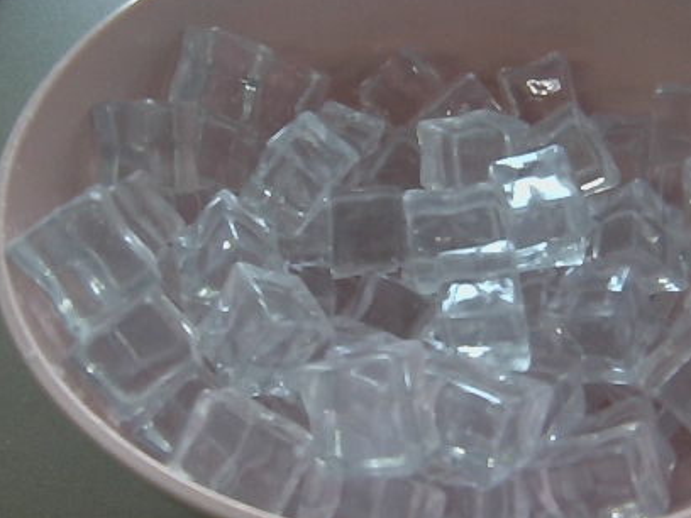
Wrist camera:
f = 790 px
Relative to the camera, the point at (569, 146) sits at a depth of 21.8 cm.
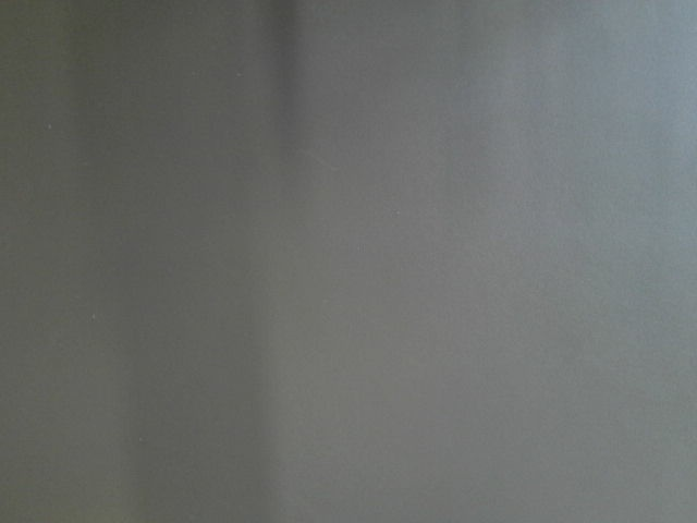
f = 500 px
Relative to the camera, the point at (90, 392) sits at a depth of 32.0 cm.
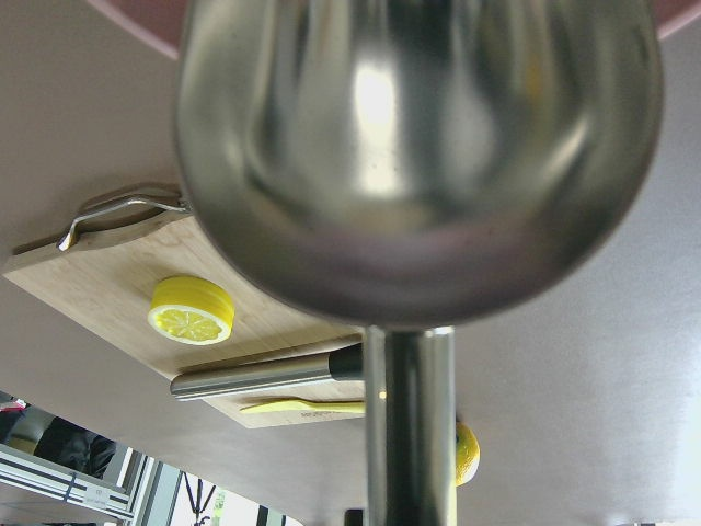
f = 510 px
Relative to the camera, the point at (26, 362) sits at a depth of 52.2 cm.
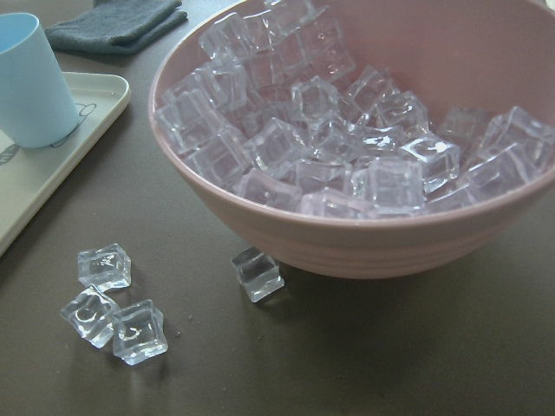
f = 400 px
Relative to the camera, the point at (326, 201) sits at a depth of 16.3 cm.
